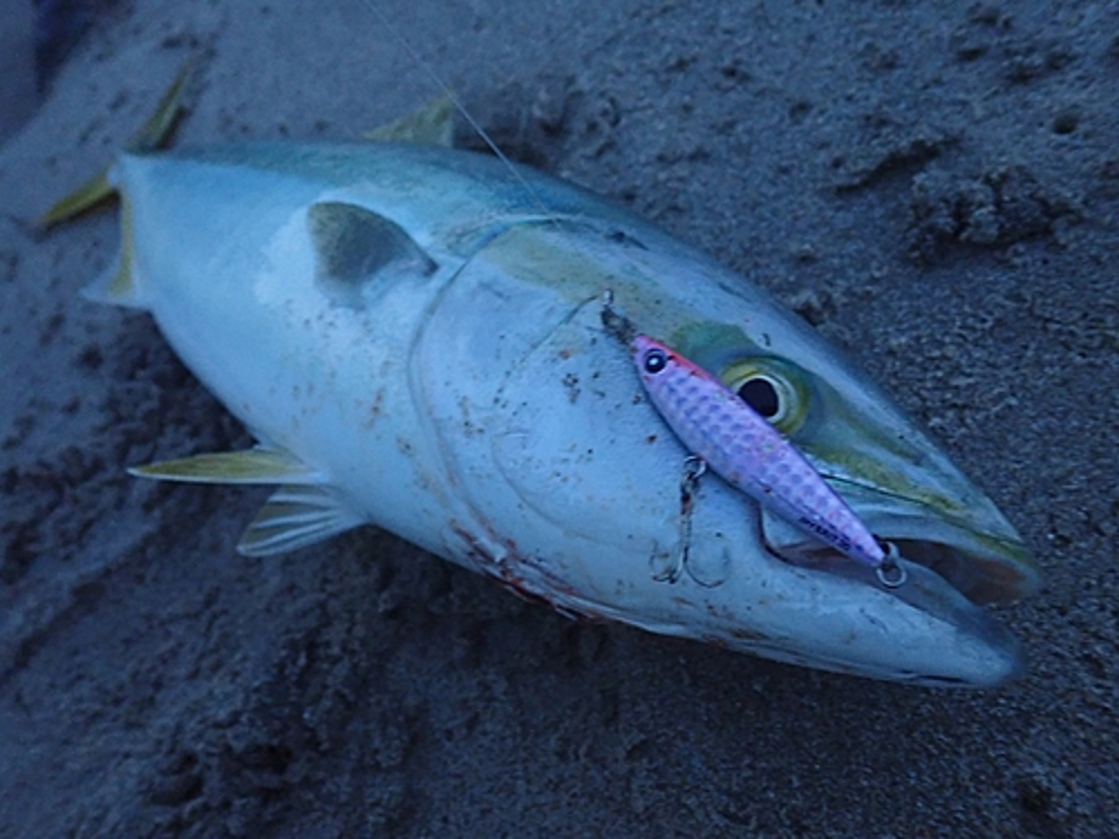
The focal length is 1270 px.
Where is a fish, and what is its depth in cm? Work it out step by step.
Location: (542, 403)
Edge pixels: (59, 215), (1019, 652)
Span in the image = √((1019 - 59)² + (652 - 215)²) = 1055 px
Real span ≈ 25.7 cm
Distance = focal length · real span / span in the image = 1270 · 25.7 / 1055 = 30.9 cm
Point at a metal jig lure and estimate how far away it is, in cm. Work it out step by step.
Location: (755, 455)
Edge pixels: (607, 303), (903, 582)
Span in the image = √((903 - 607)² + (582 - 303)²) = 407 px
Real span ≈ 8.4 cm
Distance = focal length · real span / span in the image = 1270 · 8.4 / 407 = 26.2 cm
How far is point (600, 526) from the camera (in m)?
0.276
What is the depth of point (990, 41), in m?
0.403
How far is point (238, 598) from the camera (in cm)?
39.8
